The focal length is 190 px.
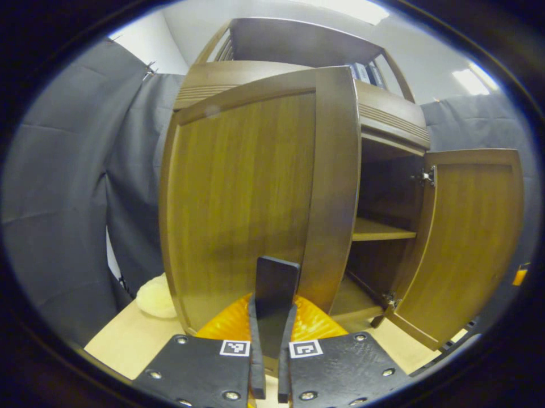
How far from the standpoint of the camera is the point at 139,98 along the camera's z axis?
26.53 inches

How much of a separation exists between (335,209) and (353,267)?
2.049 feet

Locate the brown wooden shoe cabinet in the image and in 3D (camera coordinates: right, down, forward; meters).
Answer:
[389, 122], at (0.248, -0.198, 0.290)

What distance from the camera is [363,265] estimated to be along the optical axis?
554 millimetres

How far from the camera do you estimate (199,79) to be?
24.3cm

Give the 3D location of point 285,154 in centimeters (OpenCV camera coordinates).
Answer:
(1.1, -4.6, 14.2)

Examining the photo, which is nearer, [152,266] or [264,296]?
[264,296]

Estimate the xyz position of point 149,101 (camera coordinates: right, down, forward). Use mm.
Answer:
(-709, -677, 701)

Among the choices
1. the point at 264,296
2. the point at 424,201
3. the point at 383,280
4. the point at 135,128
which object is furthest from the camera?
the point at 135,128

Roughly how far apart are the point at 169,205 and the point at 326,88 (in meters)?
0.263

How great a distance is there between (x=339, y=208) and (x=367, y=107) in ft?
1.038

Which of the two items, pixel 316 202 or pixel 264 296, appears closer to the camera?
pixel 264 296

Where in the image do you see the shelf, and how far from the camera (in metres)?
(383, 230), 0.363 metres

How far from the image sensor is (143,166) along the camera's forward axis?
692 millimetres

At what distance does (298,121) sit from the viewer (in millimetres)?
134

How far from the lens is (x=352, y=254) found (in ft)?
2.112

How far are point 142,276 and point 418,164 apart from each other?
4.164 ft

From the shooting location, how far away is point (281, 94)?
137 mm

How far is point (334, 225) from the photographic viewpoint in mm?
124
